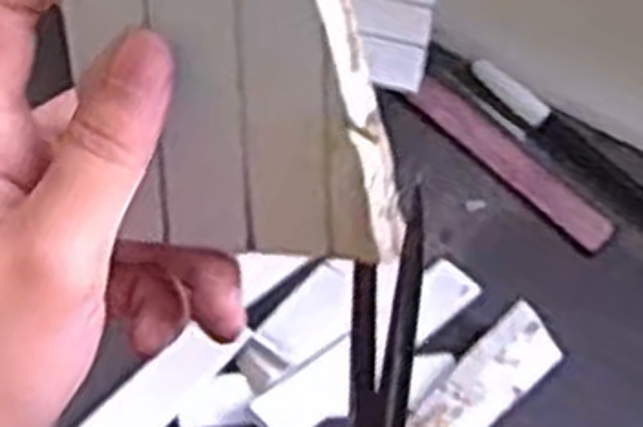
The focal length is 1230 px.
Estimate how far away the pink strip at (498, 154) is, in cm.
52.8
